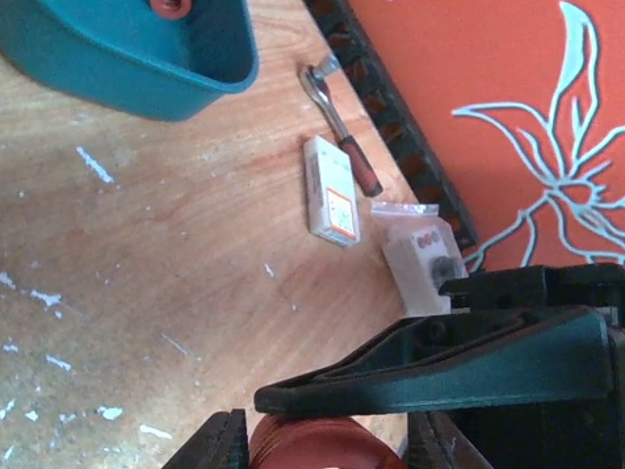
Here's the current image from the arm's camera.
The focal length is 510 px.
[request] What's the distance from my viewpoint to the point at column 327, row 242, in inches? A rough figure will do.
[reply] 18 inches, roughly.
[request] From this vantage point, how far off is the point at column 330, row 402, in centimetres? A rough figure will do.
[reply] Depth: 9 centimetres.
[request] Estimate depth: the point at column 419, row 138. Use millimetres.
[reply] I'd say 668 millimetres.
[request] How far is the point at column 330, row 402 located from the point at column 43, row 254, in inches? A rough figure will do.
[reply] Roughly 9 inches in a straight line.
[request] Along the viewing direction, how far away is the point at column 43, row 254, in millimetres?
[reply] 266 millimetres.
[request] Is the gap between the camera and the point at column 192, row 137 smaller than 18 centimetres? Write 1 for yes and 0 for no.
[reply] 0
